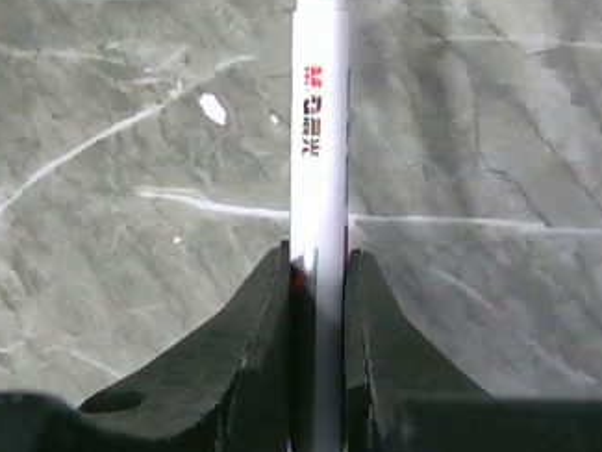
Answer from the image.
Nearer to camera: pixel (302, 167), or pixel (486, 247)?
pixel (302, 167)
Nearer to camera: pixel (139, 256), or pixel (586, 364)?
pixel (586, 364)
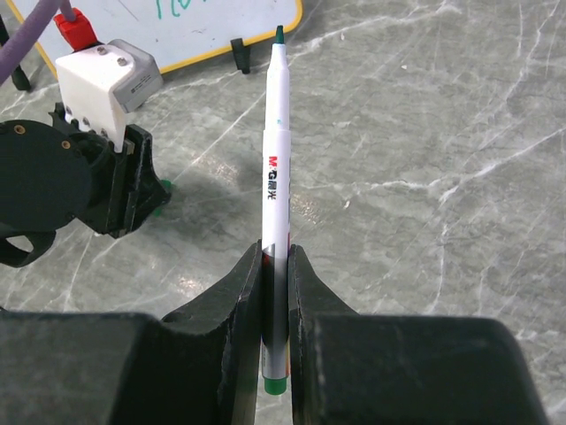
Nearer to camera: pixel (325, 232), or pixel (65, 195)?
pixel (65, 195)
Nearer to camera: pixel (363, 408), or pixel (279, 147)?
pixel (363, 408)
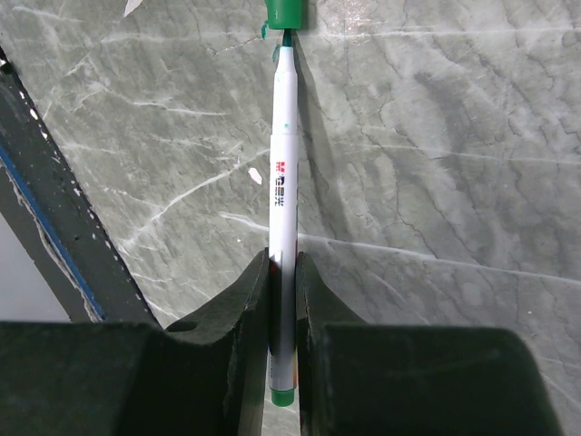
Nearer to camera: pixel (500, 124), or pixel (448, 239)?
pixel (500, 124)
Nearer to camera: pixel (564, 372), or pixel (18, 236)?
pixel (564, 372)
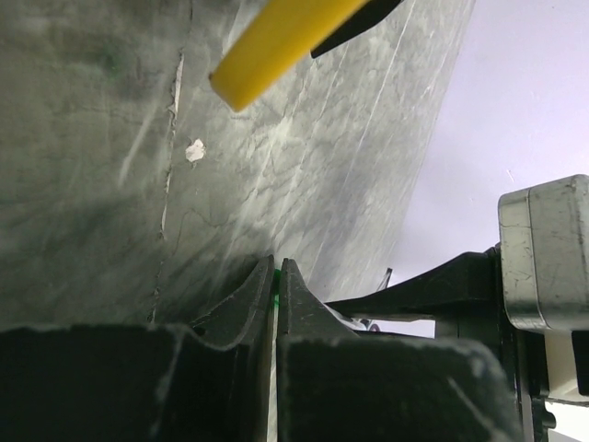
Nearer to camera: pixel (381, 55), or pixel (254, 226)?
pixel (254, 226)
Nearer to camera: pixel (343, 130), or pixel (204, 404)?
pixel (204, 404)
